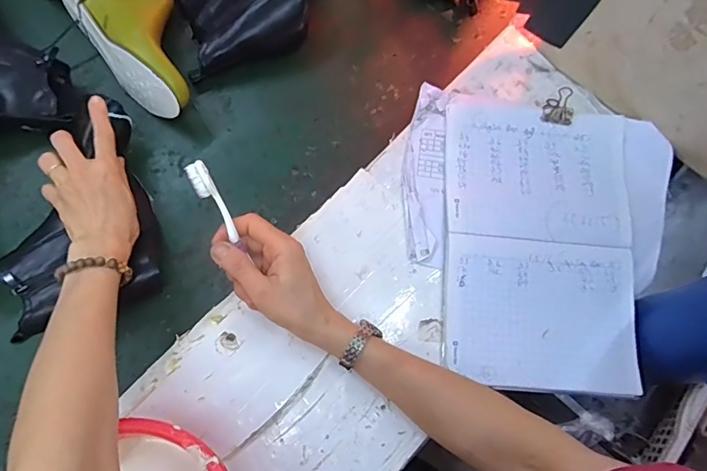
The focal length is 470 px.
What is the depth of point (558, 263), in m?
0.492
